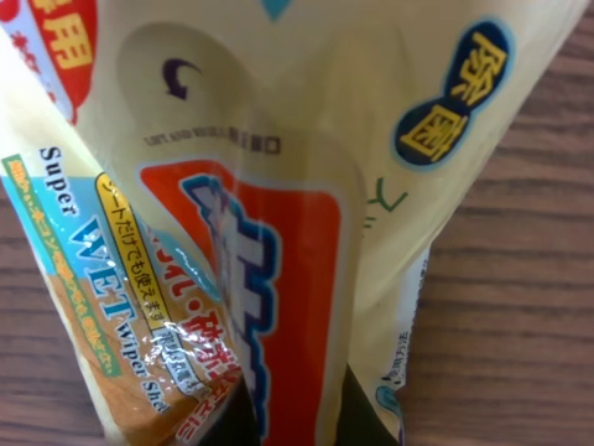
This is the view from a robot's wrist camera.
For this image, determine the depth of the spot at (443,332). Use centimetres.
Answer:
Maybe 12.3 cm.
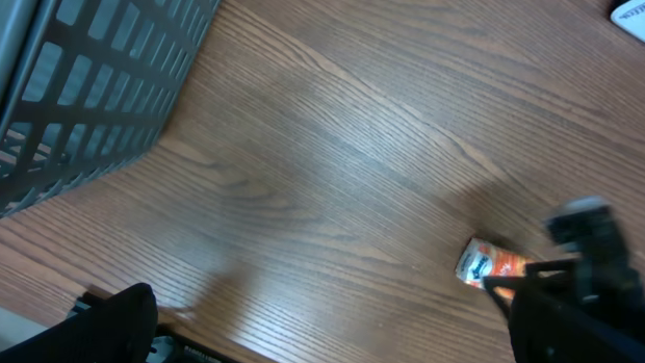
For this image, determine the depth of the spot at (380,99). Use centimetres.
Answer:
Maybe 38.7 cm.
